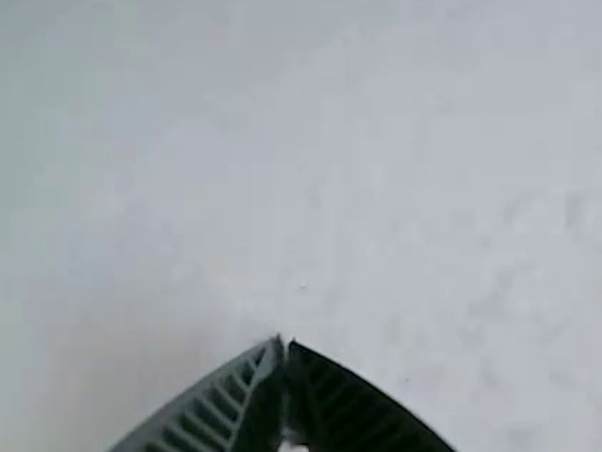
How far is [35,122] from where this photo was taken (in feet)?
0.86

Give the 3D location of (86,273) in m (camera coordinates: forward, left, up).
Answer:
(0.223, 0.073, -0.016)

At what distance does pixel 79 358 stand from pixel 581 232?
0.16m

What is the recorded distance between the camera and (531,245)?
0.650 ft

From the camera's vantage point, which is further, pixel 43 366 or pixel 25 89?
pixel 25 89

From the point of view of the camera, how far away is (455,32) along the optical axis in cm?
24.3

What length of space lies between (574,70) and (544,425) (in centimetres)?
12.2

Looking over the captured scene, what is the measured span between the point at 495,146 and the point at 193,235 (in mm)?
106

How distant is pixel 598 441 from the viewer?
6.69 inches

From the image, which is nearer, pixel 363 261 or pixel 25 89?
pixel 363 261

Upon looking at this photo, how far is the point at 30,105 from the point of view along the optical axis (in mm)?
266

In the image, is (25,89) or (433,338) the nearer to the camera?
(433,338)

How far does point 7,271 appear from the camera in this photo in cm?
22.9

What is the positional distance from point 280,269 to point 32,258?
90mm

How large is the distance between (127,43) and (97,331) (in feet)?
0.41

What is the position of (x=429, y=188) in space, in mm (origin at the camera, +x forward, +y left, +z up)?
(214, -42, 12)

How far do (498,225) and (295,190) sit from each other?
68mm

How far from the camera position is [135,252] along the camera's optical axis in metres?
0.22

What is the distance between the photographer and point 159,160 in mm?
240

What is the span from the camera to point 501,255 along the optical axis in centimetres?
19.8

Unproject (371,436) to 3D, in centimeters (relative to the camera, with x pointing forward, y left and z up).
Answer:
(10.5, -1.1, -3.4)
